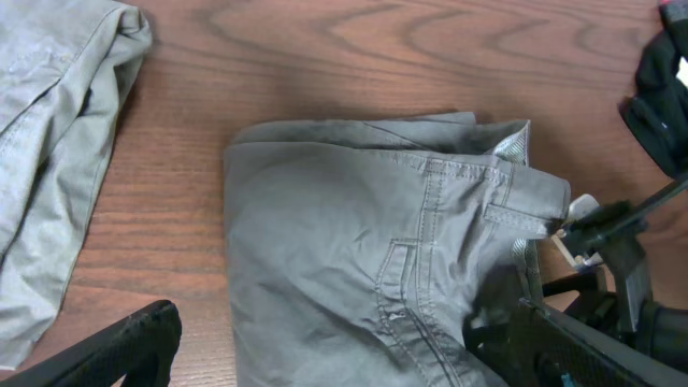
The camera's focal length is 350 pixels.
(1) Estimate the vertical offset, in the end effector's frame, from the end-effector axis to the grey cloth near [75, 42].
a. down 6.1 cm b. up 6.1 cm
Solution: b.
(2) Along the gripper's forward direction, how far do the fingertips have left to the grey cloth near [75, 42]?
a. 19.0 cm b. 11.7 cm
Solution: a.
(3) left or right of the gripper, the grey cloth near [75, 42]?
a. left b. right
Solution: a.
